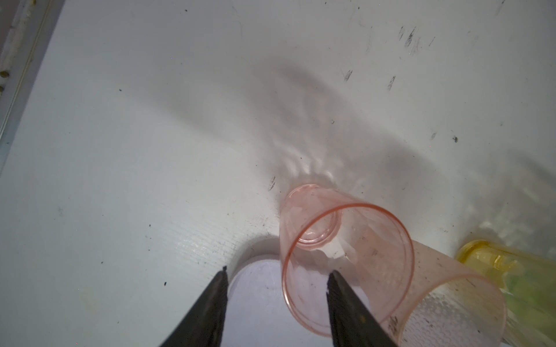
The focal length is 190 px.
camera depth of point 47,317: 16.6 cm
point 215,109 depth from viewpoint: 15.5 cm
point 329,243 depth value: 18.6 cm
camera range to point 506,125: 18.8 cm
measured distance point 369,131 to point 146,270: 22.5 cm
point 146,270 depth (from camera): 16.9 cm
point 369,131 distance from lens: 17.3 cm
